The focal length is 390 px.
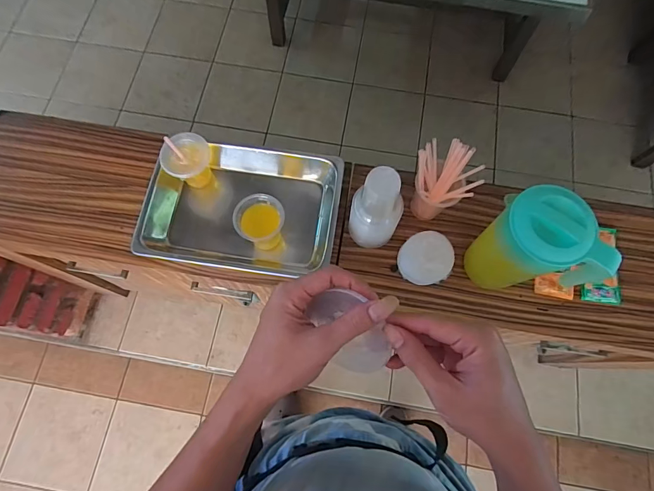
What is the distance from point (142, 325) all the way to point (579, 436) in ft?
4.778

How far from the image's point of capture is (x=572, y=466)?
1269 mm

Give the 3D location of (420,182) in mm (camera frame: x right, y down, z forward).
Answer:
(168, -113, 708)

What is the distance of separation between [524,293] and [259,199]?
53.5 centimetres

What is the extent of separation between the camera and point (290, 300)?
0.324 m

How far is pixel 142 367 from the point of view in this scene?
4.455ft

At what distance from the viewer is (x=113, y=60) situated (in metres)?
1.653

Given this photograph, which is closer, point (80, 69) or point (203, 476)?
point (203, 476)

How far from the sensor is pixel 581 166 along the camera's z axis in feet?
5.218

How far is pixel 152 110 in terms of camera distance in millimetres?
1573

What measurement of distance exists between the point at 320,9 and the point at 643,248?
1.583m

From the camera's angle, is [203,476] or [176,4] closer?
[203,476]

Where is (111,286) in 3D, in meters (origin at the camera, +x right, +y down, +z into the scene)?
(-0.677, 0.129, 1.238)

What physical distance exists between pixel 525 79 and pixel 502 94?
0.104m

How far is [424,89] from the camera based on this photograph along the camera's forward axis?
1.637m

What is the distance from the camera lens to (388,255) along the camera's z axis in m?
0.778

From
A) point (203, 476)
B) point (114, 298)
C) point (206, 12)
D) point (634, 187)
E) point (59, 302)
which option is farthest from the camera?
point (206, 12)

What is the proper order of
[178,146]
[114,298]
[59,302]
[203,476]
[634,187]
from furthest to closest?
[634,187]
[114,298]
[59,302]
[178,146]
[203,476]

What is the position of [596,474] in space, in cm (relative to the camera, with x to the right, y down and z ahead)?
(87.0, 74.1, 127.1)

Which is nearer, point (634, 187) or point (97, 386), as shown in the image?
point (97, 386)

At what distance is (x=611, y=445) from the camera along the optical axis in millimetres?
1270

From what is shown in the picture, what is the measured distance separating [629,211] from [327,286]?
2.647 ft

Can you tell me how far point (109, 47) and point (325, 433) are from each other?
6.049 feet
